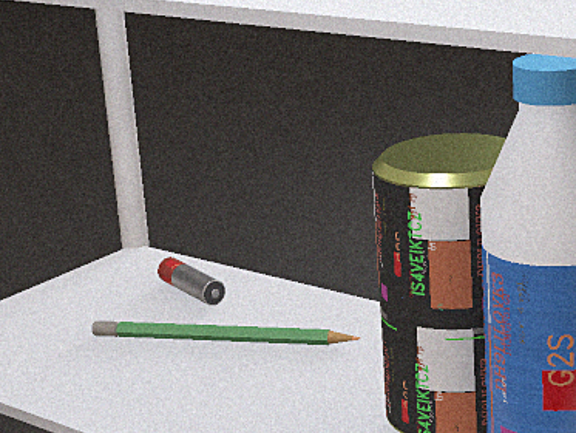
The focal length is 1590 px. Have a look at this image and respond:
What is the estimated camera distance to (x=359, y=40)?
2.383 metres

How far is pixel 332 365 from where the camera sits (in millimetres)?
763

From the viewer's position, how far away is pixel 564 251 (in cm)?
57.9

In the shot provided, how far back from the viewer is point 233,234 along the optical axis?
1.591m

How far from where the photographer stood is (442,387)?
0.659m
